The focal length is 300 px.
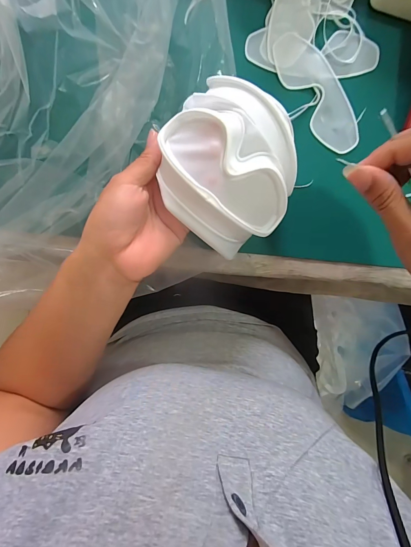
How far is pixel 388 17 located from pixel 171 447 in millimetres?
419

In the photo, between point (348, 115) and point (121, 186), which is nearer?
point (121, 186)

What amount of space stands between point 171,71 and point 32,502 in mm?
358

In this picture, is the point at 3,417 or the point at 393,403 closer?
the point at 3,417

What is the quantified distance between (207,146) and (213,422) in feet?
0.652

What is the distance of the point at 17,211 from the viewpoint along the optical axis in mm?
280

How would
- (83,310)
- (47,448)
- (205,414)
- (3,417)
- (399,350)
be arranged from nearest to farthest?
(47,448), (205,414), (83,310), (3,417), (399,350)

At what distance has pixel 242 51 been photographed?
296 mm

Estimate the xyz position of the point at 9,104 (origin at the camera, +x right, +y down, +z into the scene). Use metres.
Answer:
(-0.151, -0.131, 0.230)

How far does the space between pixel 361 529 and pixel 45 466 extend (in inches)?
7.78

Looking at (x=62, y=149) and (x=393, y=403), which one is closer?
(x=62, y=149)

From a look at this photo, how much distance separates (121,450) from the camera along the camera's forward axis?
0.630ft

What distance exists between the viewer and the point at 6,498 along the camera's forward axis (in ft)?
0.554

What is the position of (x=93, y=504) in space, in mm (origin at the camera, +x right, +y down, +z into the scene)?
(-63, 129, 167)

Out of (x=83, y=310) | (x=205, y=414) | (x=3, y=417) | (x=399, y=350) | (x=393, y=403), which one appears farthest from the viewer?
(x=393, y=403)

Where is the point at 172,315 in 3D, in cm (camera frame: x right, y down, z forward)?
(-4.4, 5.5, 39.2)

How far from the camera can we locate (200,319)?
382mm

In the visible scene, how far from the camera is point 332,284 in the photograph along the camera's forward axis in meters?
0.466

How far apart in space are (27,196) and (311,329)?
1.479 ft

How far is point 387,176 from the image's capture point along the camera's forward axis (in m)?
0.196

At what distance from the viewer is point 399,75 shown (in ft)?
0.954

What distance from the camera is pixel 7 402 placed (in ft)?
0.940

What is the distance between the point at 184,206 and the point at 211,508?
0.198 metres
